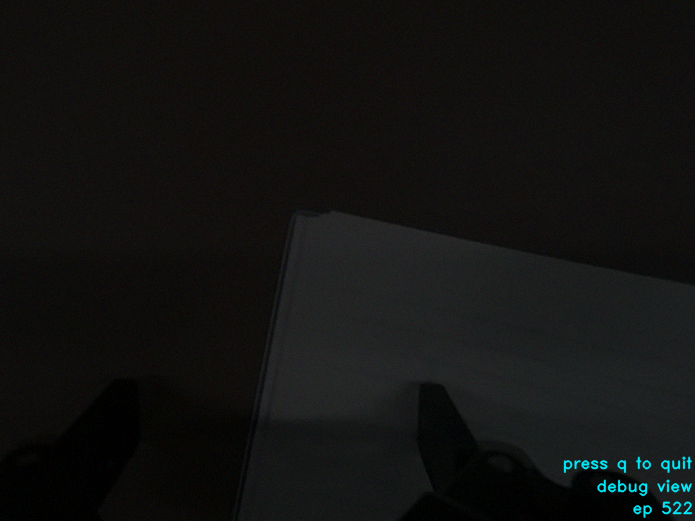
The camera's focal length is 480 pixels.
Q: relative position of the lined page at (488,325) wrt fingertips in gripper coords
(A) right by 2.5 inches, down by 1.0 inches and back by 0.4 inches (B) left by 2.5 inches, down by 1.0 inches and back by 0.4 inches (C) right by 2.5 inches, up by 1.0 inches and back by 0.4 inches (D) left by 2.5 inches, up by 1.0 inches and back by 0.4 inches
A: C
